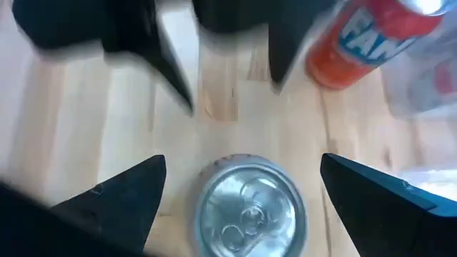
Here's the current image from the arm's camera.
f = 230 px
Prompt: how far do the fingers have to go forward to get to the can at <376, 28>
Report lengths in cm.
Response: About 9.6 centimetres

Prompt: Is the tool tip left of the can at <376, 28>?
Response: Yes

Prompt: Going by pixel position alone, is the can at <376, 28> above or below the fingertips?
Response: Above

